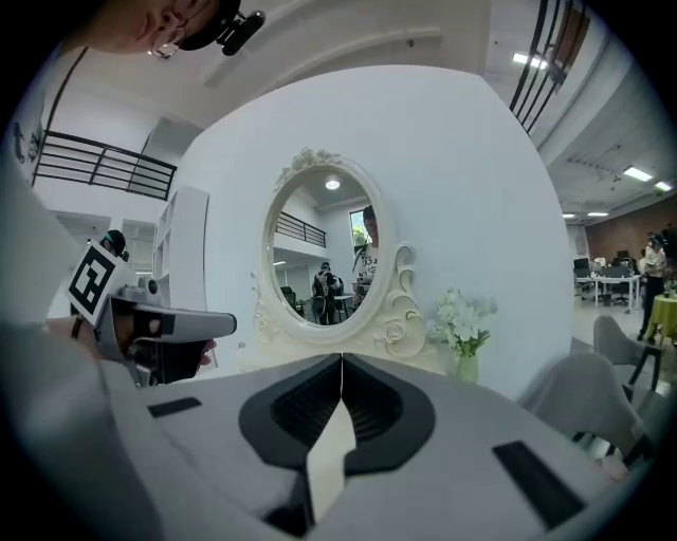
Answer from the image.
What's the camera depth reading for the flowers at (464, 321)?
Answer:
From where the picture was taken, the flowers at (464, 321) is about 25.8cm away.
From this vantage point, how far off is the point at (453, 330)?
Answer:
Along the camera's viewing axis, the point at (453, 330) is 27.1cm out.
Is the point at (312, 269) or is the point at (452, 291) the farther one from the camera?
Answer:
Checking the point at (312, 269) against the point at (452, 291), the farther from the camera turns out to be the point at (312, 269).
